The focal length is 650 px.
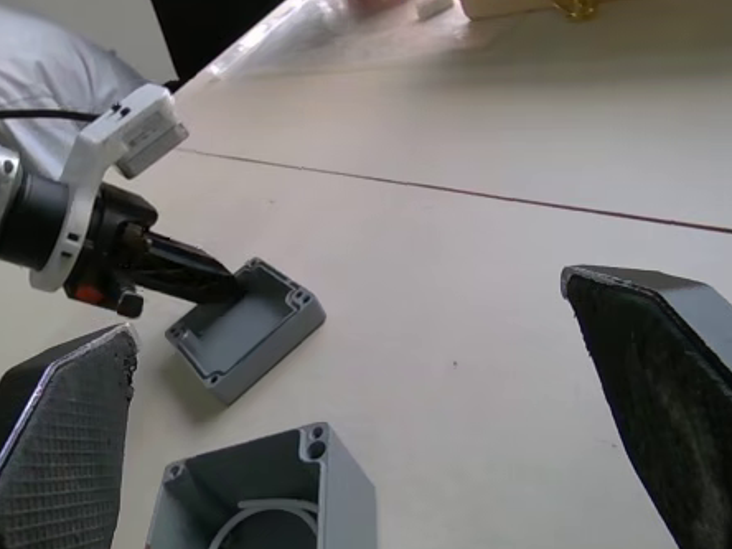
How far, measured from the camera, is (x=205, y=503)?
0.801 feet

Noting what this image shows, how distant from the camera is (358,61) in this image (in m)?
0.561

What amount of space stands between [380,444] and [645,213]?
15.0cm

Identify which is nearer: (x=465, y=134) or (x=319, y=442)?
(x=319, y=442)

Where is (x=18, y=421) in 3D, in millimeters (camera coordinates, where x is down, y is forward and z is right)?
(16, 66, -38)

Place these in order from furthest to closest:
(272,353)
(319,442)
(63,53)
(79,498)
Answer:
(63,53) > (272,353) > (319,442) > (79,498)

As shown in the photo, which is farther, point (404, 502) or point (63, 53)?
point (63, 53)

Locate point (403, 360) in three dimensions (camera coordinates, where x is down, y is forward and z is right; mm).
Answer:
(36, 273, 15)

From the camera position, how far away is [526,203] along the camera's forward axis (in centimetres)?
32.1

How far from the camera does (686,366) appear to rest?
0.074 m

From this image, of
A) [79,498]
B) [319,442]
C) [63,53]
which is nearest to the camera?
[79,498]

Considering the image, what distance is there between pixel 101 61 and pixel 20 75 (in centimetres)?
15.9

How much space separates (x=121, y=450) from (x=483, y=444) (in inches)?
6.32

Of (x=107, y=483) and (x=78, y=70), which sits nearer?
(x=107, y=483)

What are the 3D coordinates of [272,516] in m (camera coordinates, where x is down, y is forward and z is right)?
(0.091, 0.239, -0.035)

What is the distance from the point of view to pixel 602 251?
0.911 feet

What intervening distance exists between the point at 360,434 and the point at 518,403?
60 mm

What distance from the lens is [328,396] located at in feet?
0.895

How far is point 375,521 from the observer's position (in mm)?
218

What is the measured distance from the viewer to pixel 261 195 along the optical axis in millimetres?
439

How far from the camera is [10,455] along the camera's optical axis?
6.3 cm

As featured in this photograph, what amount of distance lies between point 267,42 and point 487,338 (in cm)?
57.6
